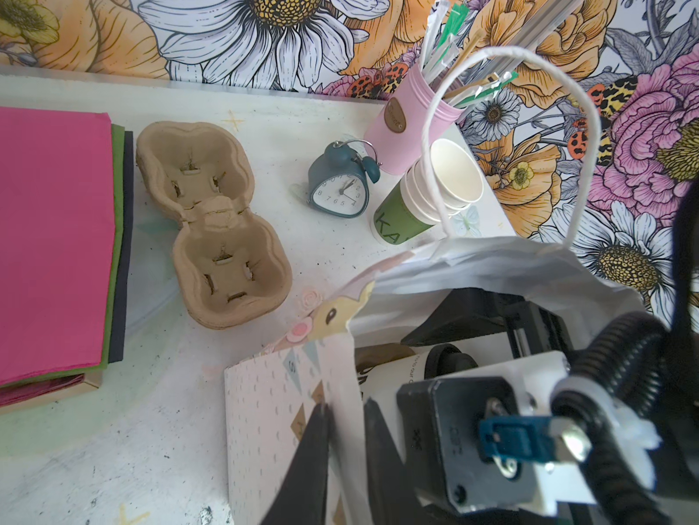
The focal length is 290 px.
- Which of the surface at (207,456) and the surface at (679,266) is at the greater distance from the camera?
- Farther: the surface at (207,456)
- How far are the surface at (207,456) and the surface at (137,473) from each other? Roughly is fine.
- approx 2 inches
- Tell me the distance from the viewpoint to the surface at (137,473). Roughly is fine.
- Around 10 inches.
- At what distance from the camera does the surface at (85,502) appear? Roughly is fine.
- Looks like 9 inches.
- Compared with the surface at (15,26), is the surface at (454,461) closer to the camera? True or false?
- true
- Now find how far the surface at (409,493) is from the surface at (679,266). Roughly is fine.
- I'd say 3 inches.
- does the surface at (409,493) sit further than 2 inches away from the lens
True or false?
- true
